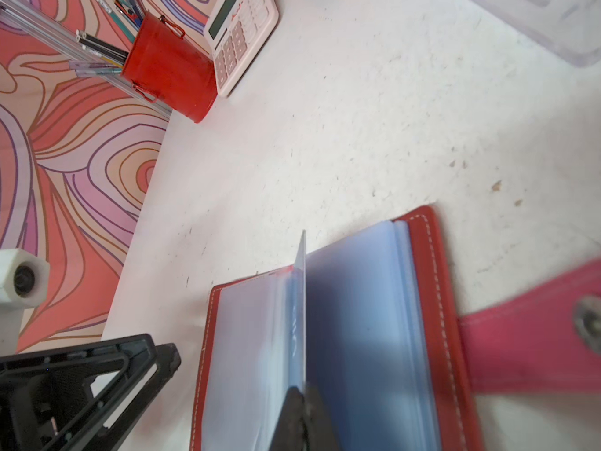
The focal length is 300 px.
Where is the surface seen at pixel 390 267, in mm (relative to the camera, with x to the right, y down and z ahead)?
(35, 16, 115)

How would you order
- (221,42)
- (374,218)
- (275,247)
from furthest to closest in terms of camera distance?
(221,42) > (275,247) > (374,218)

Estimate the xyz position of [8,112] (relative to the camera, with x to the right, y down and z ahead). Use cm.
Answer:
(-53.3, -19.3, 54.2)

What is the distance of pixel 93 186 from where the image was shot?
60.1 cm

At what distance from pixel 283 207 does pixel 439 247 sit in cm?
12.0

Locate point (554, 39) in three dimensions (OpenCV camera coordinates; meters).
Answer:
(0.092, -0.063, 0.109)

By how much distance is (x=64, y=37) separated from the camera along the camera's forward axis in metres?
0.626

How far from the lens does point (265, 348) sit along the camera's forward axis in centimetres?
15.6

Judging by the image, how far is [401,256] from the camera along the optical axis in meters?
0.113

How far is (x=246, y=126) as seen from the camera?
1.024 feet

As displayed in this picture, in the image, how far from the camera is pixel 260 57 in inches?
13.91

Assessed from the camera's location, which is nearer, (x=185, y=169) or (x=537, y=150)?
(x=537, y=150)

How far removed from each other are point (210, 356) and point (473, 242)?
0.516ft

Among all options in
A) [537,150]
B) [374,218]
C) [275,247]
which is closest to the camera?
[537,150]

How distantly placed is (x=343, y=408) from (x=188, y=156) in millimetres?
421

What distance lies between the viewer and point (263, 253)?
8.08 inches

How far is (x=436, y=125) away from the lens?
5.28 inches

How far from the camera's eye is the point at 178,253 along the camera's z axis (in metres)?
0.341

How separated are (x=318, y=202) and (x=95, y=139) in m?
0.651

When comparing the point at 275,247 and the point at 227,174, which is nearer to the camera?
the point at 275,247

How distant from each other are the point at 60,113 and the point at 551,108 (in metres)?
0.776

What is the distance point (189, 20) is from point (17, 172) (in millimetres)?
412

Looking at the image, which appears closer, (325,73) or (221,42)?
(325,73)
